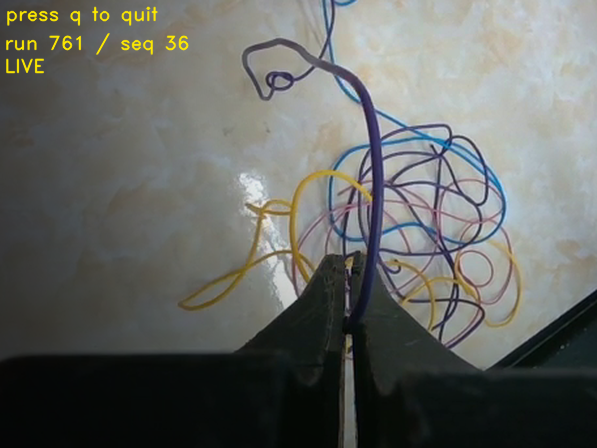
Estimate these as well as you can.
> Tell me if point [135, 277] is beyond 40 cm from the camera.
nope
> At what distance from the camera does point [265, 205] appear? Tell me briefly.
27 cm from the camera.
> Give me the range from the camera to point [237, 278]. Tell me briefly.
27 cm, roughly.
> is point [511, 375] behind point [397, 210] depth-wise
nope
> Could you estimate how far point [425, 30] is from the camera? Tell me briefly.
Point [425, 30] sits about 33 cm away.
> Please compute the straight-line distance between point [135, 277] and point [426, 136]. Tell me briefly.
Close to 19 cm.
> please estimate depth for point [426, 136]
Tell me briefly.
Looks like 32 cm.
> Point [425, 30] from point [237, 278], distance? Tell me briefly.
It's about 20 cm.
